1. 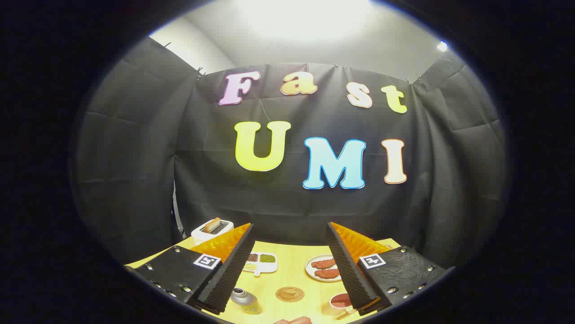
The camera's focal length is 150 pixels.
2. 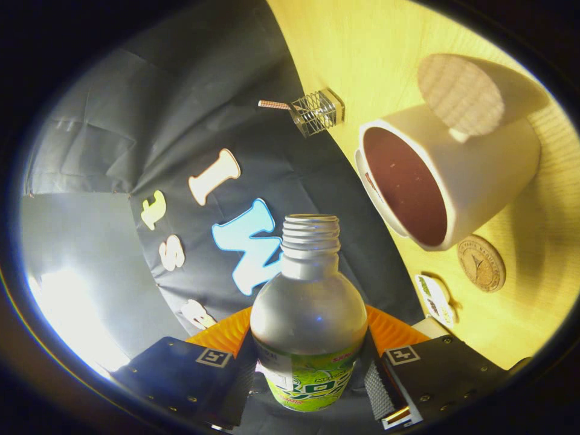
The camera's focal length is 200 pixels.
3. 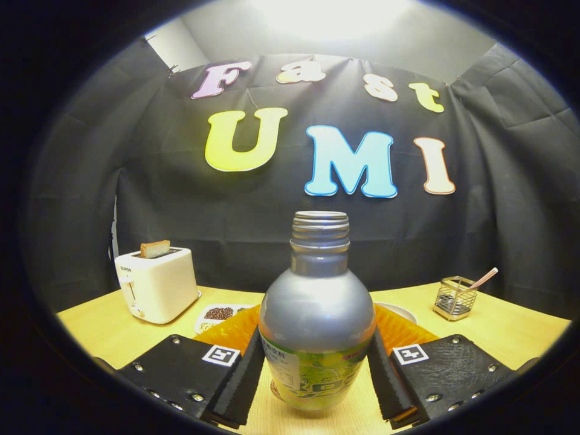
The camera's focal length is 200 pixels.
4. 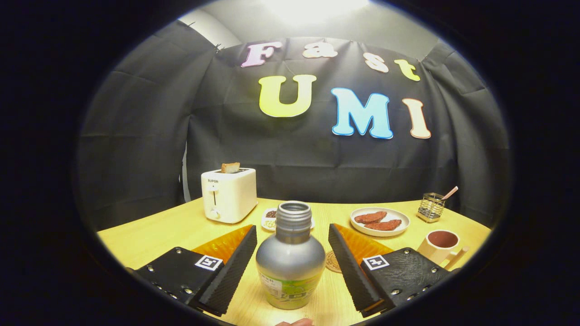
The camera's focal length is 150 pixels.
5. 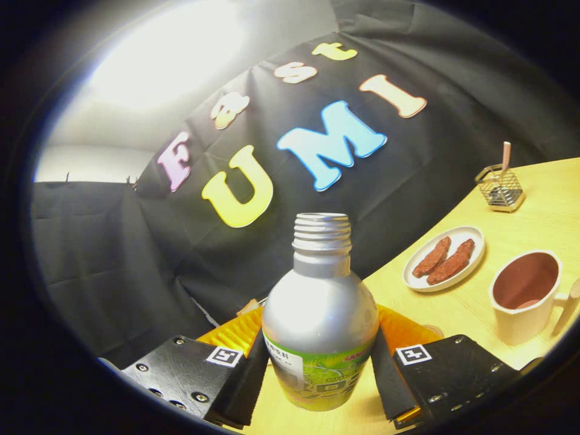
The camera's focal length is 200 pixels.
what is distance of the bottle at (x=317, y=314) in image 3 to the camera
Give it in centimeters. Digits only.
8.0

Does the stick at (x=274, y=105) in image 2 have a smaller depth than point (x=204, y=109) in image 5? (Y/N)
Y.

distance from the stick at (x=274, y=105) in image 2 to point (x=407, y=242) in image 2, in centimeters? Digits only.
42.6

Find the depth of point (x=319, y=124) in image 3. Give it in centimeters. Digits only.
63.4

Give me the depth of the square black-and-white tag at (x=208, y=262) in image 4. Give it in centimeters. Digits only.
6.1

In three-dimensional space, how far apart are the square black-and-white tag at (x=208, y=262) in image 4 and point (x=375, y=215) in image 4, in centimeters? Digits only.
47.5

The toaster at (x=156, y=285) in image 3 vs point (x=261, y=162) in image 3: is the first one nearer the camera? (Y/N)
Y.

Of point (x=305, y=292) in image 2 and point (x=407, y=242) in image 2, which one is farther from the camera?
point (x=407, y=242) in image 2

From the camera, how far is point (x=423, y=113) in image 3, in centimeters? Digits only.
63.4

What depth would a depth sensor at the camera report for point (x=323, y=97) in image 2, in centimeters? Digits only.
32.7

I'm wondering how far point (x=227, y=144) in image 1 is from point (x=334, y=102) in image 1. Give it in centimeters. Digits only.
65.4

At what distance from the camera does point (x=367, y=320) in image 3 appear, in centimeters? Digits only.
8.3

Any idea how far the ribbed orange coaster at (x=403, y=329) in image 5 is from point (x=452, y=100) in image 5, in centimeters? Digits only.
97.8

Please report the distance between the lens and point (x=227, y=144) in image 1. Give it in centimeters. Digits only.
75.1

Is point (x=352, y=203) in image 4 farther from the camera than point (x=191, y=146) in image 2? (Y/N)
N.

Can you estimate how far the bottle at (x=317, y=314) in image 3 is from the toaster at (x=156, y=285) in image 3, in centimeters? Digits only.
36.2

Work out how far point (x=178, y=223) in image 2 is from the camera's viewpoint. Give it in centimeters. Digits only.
84.3

